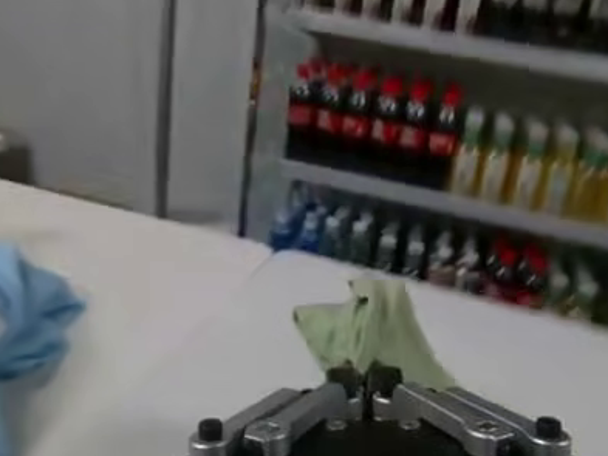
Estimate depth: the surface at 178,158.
It's about 2.09 m away.

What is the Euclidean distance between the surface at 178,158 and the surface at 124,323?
Around 1.73 m.

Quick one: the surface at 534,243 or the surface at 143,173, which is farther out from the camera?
It's the surface at 143,173.

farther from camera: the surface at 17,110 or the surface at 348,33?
Looks like the surface at 17,110.

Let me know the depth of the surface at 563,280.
That's 1.22 m.

